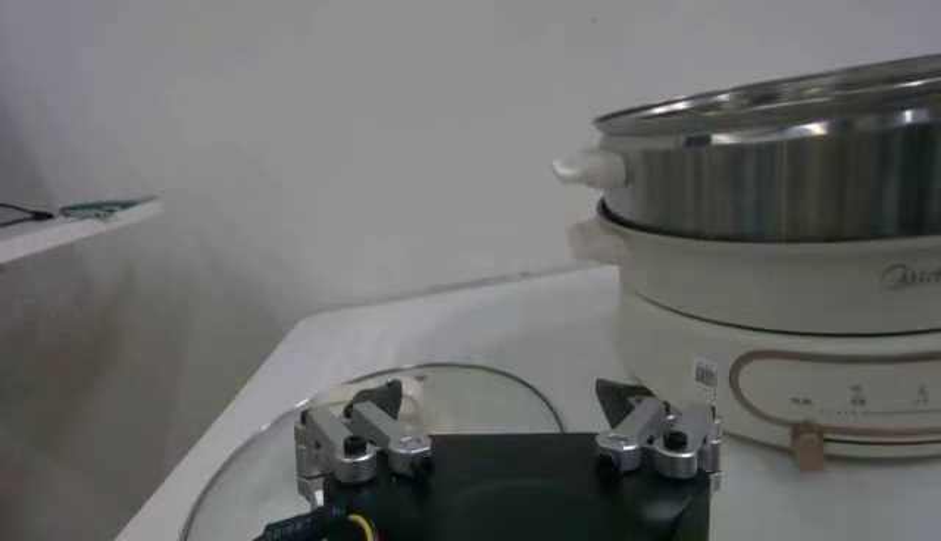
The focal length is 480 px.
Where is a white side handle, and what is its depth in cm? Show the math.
Pixel: (596, 169)
Edges: (552, 169), (625, 169)
Apparent size = 625 - 552 = 73 px
Real size: about 5.2 cm
Distance from the camera = focal length * real size / apparent size = 480 * 5.2 / 73 = 34.2 cm
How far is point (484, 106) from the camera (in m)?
0.639
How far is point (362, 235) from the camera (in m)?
0.696
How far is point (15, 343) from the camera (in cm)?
75.0
